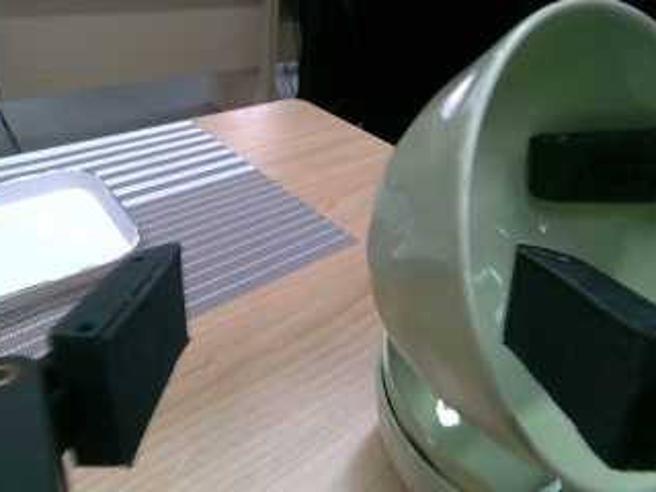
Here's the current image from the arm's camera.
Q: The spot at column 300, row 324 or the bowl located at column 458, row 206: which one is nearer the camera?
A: bowl located at column 458, row 206
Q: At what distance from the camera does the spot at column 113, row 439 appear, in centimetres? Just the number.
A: 7
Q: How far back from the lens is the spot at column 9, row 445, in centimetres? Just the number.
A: 5
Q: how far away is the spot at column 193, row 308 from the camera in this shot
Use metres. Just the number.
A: 0.30
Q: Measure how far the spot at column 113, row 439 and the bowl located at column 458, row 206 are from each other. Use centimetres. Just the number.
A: 8
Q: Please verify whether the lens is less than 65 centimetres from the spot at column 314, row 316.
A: yep
